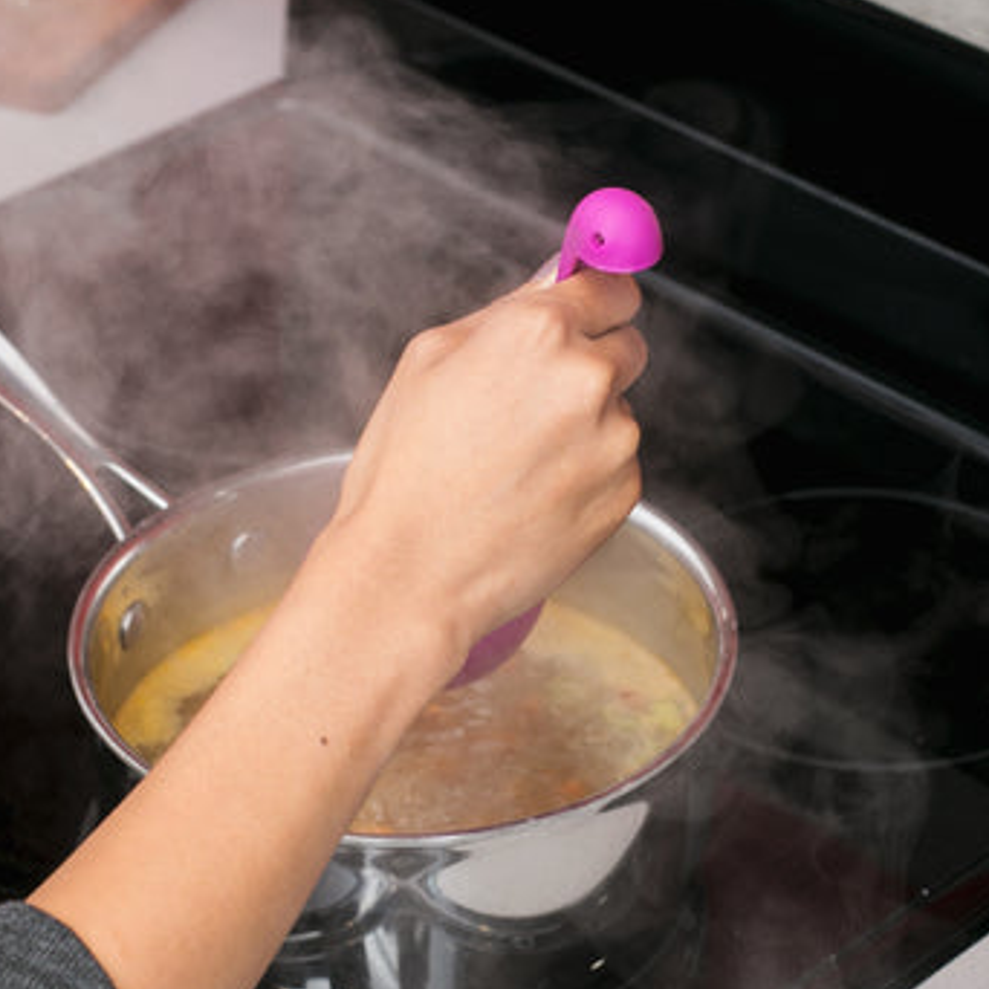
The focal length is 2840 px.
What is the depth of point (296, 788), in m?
0.735
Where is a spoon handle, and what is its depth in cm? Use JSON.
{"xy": [588, 247], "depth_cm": 77.3}
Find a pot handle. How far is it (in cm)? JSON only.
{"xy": [1, 380], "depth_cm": 97.3}
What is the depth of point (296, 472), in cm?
95.7
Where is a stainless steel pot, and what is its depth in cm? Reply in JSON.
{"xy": [386, 892], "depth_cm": 78.9}
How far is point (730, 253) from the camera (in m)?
1.078
